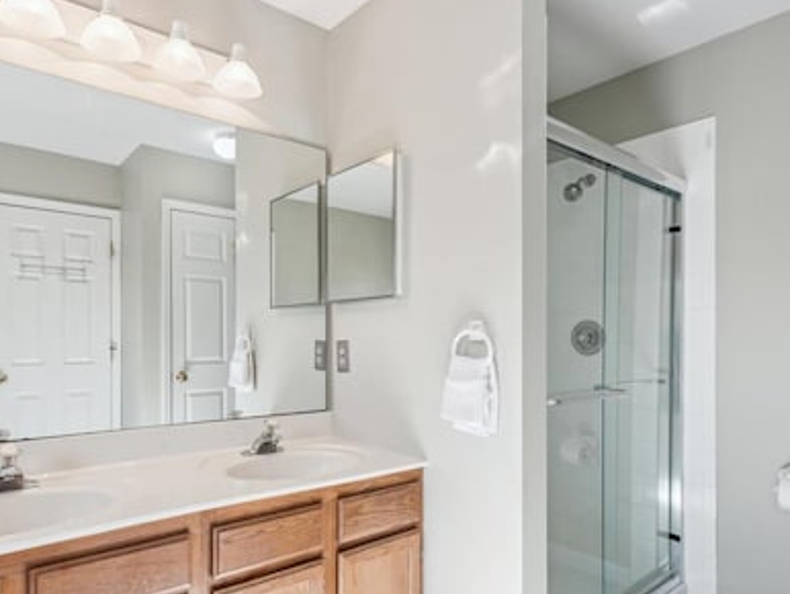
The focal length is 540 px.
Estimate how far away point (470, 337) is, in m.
1.653
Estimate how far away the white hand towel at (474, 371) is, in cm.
163.9
